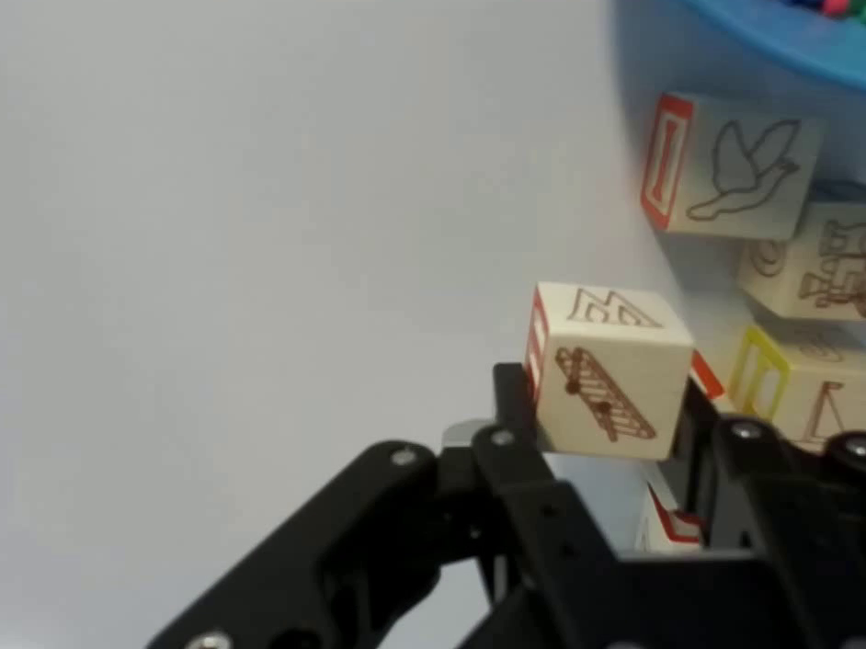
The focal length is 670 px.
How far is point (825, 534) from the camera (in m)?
0.091
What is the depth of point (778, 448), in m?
0.122
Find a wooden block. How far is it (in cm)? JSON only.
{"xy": [610, 392], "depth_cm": 14.1}
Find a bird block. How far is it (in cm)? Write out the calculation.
Position in the image: (744, 170)
Endpoints: (714, 235), (742, 107)
Apparent size = sqrt((742 - 714)^2 + (235 - 107)^2) = 131 px
True size: about 2.9 cm
Depth = focal length * true size / apparent size = 670 * 2.9 / 131 = 14.8 cm
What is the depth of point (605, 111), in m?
0.175
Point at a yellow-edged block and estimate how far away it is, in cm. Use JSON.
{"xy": [822, 382], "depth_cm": 17.6}
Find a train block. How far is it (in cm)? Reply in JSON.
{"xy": [836, 253], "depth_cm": 16.2}
